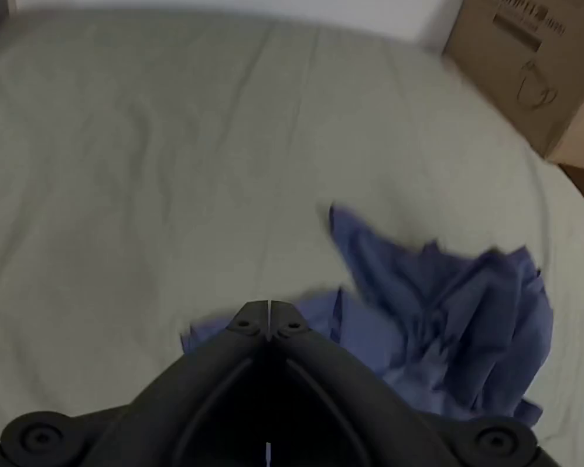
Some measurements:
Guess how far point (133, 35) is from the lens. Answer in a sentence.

I'd estimate 60 centimeters.

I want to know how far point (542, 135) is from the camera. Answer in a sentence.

The depth is 64 centimeters.

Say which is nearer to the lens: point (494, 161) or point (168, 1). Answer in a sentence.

The closer one is point (494, 161).

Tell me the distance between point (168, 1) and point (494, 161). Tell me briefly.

roughly 96 centimeters

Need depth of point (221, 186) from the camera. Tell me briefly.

39 centimeters or so.

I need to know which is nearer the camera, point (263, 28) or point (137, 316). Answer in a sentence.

It's point (137, 316).

